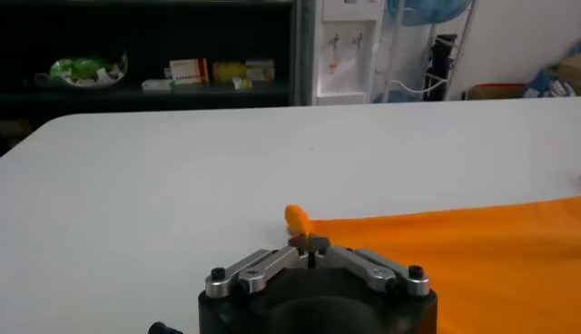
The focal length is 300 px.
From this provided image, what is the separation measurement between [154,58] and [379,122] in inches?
57.48

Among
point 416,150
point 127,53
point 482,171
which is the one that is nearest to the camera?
point 482,171

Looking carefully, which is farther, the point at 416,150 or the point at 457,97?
the point at 457,97

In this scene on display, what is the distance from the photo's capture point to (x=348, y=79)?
4.516ft

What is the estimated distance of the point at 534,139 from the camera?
1.198 feet

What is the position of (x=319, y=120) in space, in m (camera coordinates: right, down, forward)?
(0.038, -0.069, 0.404)

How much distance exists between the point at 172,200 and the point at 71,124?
0.236 metres

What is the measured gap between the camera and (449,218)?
0.246 metres

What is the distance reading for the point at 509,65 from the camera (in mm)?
1814

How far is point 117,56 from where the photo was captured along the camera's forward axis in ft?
4.869

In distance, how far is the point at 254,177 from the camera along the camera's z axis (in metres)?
0.296

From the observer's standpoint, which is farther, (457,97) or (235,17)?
(457,97)

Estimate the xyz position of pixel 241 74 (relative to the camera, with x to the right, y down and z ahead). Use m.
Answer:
(-0.246, -0.488, 1.508)

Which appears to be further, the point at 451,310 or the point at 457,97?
the point at 457,97

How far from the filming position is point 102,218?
0.248m

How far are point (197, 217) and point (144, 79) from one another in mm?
1513

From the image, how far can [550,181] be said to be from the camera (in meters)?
0.294

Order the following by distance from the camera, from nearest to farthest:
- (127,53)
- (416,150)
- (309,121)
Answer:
1. (416,150)
2. (309,121)
3. (127,53)

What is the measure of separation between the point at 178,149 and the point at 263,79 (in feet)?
4.138

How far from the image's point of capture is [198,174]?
0.300 meters

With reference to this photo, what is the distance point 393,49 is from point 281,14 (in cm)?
55.8

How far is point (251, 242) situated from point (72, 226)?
5.83 inches

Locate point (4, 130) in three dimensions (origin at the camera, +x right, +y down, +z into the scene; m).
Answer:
(-1.494, -0.216, 1.549)
